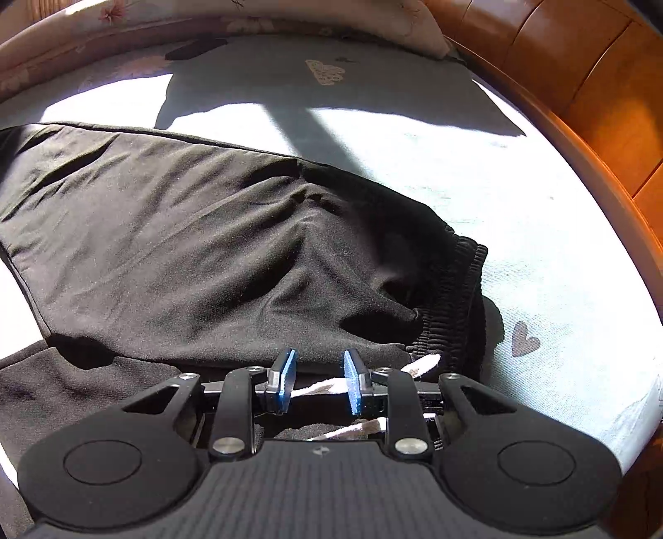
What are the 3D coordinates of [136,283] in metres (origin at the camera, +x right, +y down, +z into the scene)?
(-0.143, -0.001, 0.211)

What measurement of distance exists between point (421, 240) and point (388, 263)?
35 millimetres

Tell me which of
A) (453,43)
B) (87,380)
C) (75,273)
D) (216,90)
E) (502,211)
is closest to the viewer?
(87,380)

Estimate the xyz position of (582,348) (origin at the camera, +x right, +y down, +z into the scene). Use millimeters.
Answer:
(284, 68, 244)

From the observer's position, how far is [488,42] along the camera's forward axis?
0.620 meters

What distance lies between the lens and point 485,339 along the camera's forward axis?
0.732ft

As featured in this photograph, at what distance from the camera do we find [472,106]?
51.2 cm

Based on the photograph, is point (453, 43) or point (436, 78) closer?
point (436, 78)

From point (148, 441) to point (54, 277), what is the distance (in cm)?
24.9

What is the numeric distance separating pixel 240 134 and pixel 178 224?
5.93 inches

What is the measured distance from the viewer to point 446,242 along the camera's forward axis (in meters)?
0.235

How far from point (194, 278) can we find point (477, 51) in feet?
3.378

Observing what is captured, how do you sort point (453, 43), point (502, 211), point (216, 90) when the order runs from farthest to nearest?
point (453, 43)
point (216, 90)
point (502, 211)

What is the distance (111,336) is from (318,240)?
175mm

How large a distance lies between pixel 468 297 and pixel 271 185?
197 millimetres

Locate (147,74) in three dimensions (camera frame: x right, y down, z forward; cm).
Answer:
(-33.2, -40.0, 42.1)

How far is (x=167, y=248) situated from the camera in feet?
0.758

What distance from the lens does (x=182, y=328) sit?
0.198 metres

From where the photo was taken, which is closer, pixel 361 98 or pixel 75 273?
pixel 75 273

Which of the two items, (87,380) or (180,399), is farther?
(87,380)

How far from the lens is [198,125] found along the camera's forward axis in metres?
0.329

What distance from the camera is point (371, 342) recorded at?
21.4 cm

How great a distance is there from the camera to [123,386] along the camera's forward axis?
0.166 m
